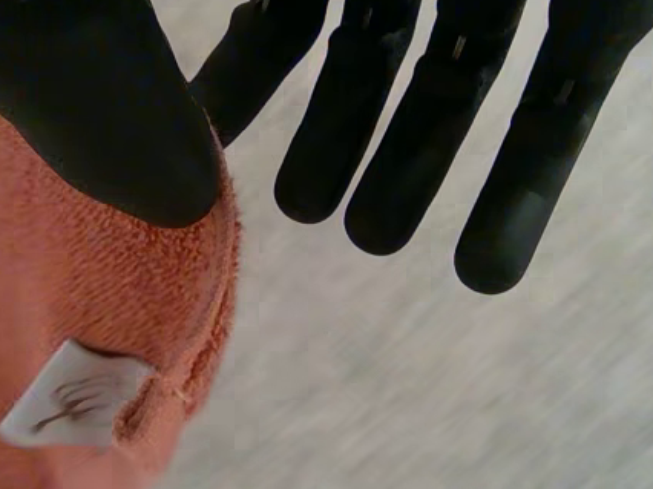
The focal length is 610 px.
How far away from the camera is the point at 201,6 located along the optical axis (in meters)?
0.575

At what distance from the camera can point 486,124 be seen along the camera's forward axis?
53.2 cm

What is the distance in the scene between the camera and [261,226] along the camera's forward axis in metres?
0.532

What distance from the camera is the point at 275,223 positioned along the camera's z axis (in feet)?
1.742
